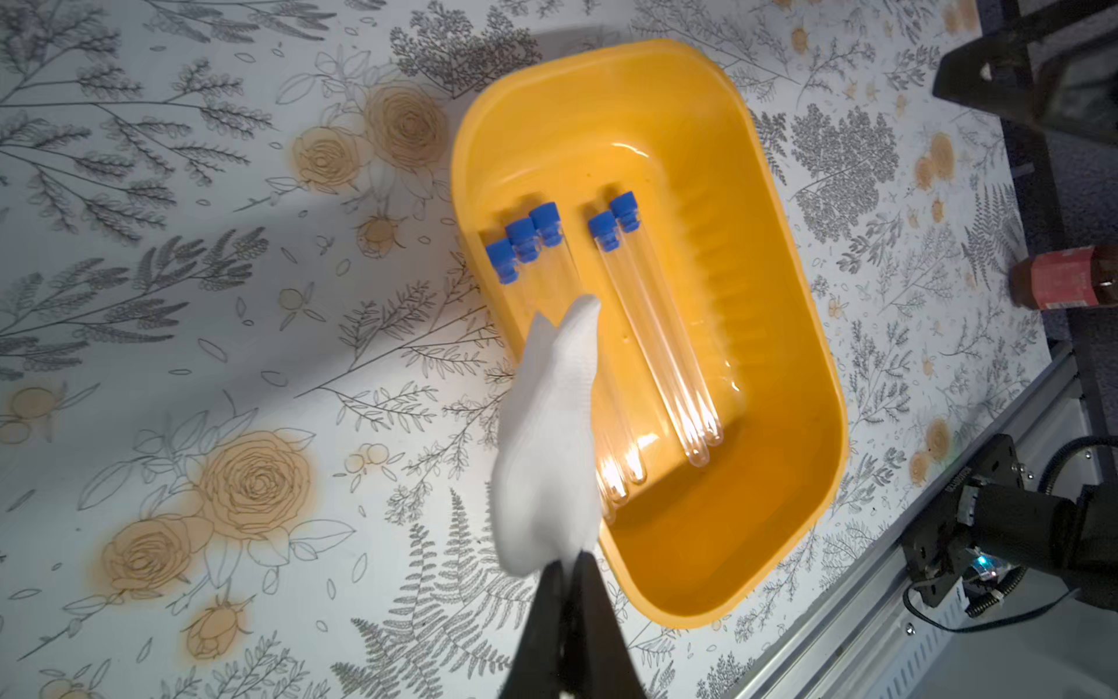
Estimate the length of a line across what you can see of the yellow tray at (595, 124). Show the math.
Physical size ≈ 24.1 cm
Opposite edges: (560, 60), (758, 583)
Apparent size = √((758 - 560)² + (583 - 60)²) = 559 px
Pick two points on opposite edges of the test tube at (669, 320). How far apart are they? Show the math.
Physical size ≈ 16.4 cm
Opposite edges: (620, 195), (718, 444)
Apparent size = √((718 - 620)² + (444 - 195)²) = 268 px
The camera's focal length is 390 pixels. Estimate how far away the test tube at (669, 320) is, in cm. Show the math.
Distance from the camera = focal length · physical size / apparent size = 390 · 16.4 / 268 = 23.9 cm
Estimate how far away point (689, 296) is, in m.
0.260
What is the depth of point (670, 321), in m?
0.252
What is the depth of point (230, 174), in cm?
17.1
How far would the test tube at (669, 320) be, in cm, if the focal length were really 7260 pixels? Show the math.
Distance from the camera = focal length · physical size / apparent size = 7260 · 16.4 / 268 = 444.3 cm
